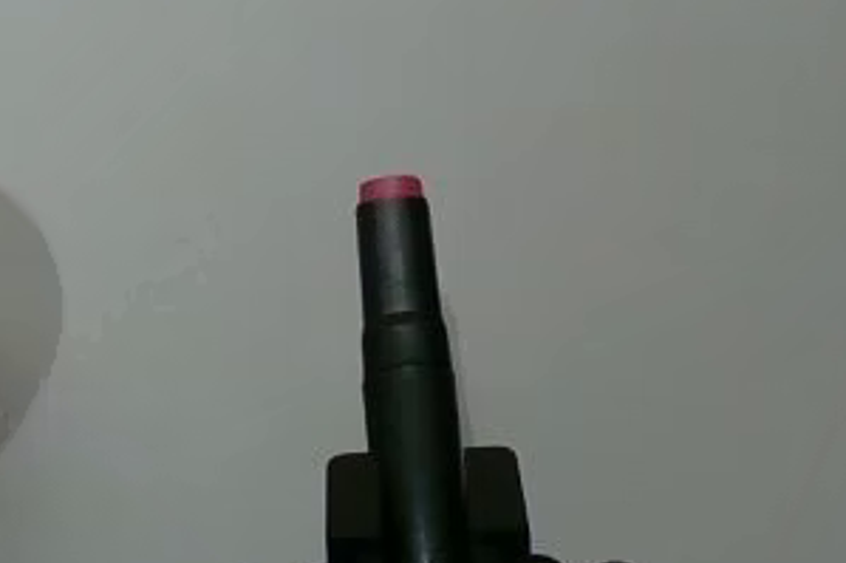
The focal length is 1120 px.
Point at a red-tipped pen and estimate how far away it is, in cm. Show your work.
Location: (397, 326)
Edge pixels: (368, 447), (458, 438)
Span in pixels = sqrt((458 - 368)^2 + (447 - 438)^2) = 90 px
Actual span ≈ 1.4 cm
Depth = focal length * actual span / span in pixels = 1120 * 1.4 / 90 = 17.4 cm
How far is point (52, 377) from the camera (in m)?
0.243
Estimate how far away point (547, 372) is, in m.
0.247
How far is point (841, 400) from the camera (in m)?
0.243
